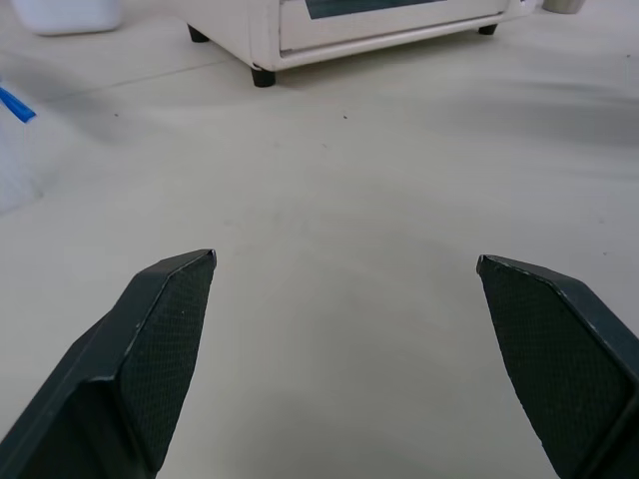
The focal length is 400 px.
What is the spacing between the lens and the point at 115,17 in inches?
16.99

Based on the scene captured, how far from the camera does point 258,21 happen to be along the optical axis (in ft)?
0.904

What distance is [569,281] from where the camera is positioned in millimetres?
76

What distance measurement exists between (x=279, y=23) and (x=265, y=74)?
47 mm

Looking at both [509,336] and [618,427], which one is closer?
[618,427]

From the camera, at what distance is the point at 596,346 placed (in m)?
0.062

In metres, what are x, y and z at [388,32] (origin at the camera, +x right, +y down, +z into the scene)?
(0.060, -0.183, 0.341)

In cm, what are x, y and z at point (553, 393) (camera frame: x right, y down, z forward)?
(4.2, 2.8, 7.1)

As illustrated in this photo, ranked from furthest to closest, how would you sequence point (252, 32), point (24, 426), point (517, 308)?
point (252, 32), point (517, 308), point (24, 426)

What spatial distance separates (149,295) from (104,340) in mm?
11

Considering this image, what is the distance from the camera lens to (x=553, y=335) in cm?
7.2

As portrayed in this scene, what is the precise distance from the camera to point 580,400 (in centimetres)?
6.4

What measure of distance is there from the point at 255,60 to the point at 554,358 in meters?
0.298

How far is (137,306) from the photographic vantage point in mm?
66

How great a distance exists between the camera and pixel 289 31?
285mm

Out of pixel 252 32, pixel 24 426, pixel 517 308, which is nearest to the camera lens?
pixel 24 426

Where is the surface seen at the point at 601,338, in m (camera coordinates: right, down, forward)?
(0.045, 0.016, 0.062)

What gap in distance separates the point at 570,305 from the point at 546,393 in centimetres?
1.7

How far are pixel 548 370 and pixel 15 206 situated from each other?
25.5cm

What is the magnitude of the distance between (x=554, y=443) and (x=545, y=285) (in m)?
0.029

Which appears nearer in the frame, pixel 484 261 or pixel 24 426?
pixel 24 426

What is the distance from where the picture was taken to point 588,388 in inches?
2.48
